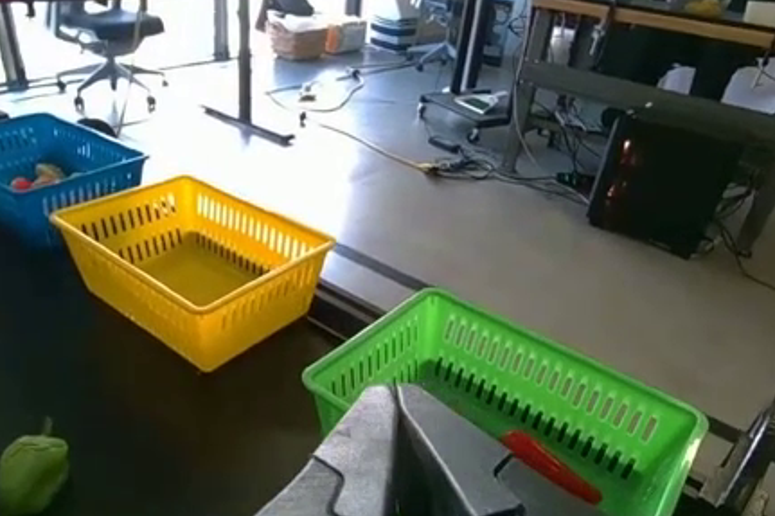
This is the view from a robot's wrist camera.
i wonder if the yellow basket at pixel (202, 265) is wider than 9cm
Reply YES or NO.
YES
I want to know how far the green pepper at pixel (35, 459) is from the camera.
255mm
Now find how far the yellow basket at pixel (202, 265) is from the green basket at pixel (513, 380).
238mm
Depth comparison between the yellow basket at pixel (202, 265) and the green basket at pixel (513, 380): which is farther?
The yellow basket
